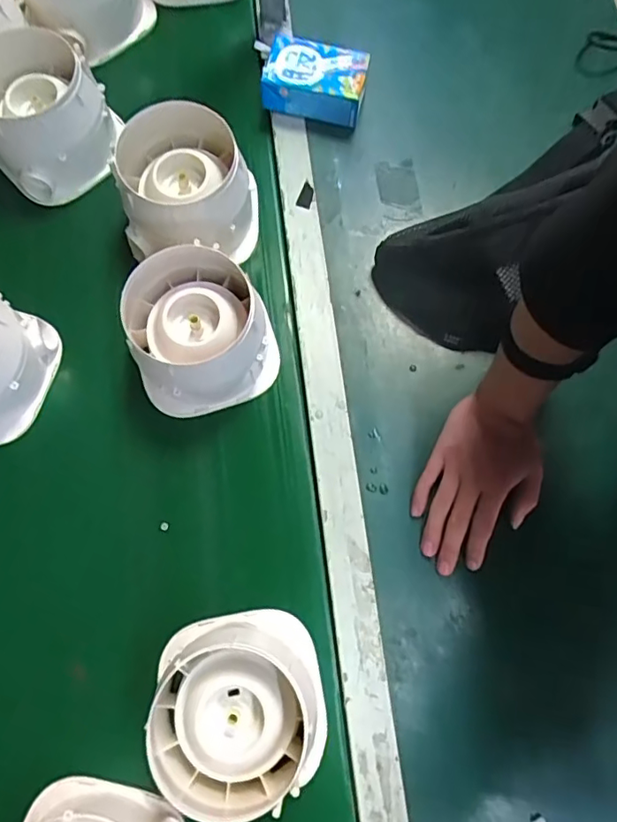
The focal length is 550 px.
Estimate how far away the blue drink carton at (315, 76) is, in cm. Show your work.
Edge pixels: (262, 69), (364, 92)
True size ≈ 11.6 cm
Apparent size = √((364 − 262)² + (92 − 69)²) = 105 px
Distance from the camera = focal length × true size ÷ apparent size = 550 × 11.6 ÷ 105 = 60.8 cm
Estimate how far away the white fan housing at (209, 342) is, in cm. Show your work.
Edge pixels: (170, 247), (224, 409)
True size ≈ 16.1 cm
Apparent size = √((224 − 170)² + (409 − 247)²) = 171 px
Distance from the camera = focal length × true size ÷ apparent size = 550 × 16.1 ÷ 171 = 51.8 cm
